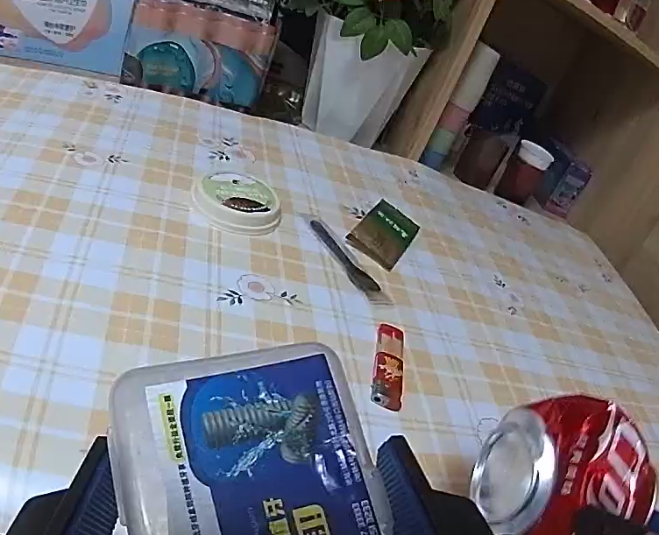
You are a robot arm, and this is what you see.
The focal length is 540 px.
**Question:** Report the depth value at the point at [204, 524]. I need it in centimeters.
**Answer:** Roughly 8.9 centimeters

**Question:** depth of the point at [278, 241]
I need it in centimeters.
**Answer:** Roughly 49.4 centimeters

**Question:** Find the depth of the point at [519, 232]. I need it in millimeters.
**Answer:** Roughly 778 millimeters

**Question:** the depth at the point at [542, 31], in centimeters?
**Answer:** Roughly 102.5 centimeters

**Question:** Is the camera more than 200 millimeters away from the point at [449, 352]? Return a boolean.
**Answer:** True

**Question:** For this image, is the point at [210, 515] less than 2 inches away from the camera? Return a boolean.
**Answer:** False

